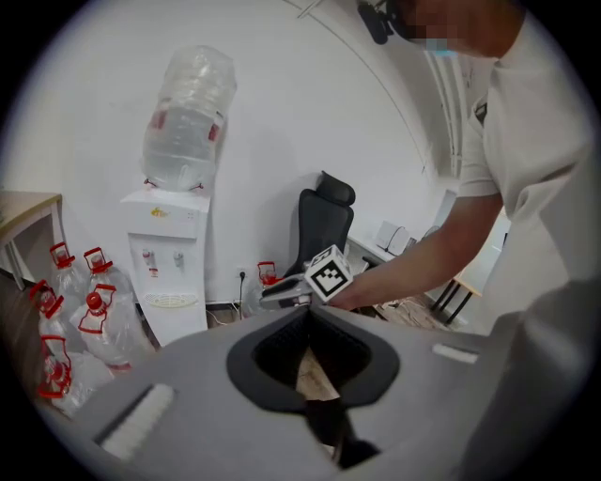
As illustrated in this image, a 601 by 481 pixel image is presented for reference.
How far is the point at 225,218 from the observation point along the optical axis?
70.4 centimetres

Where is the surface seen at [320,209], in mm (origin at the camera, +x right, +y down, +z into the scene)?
(114, -195, 883)

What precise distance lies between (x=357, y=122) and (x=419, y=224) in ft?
8.621

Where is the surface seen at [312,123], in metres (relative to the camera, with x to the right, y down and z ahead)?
(0.057, -0.699, 0.709)

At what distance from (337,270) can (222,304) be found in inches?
40.83

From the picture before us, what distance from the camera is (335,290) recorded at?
0.793 ft

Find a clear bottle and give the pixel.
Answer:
[188,117]

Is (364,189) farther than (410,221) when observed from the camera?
No

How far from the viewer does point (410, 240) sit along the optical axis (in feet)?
3.660

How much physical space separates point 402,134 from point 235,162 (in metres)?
1.799

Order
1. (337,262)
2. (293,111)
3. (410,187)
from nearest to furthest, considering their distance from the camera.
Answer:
1. (337,262)
2. (293,111)
3. (410,187)

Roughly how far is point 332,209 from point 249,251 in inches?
24.41

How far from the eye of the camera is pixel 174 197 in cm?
35.8

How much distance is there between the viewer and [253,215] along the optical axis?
782 mm

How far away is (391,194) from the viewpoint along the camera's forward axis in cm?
147.9

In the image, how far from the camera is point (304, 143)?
746 millimetres

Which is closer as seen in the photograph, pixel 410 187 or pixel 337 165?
pixel 337 165

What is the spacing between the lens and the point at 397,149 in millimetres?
1250
